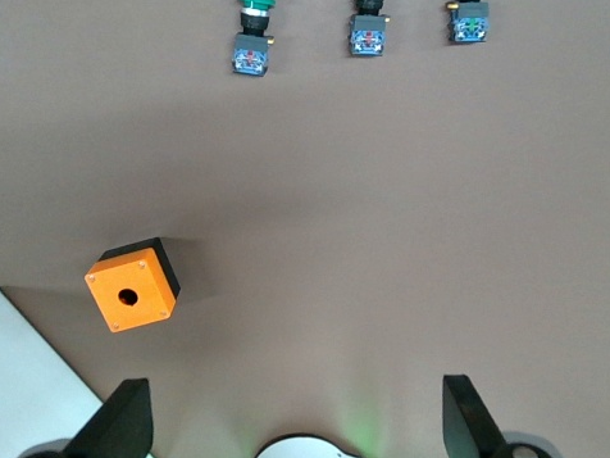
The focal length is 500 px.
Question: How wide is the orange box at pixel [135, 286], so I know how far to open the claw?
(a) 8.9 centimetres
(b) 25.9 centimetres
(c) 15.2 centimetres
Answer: a

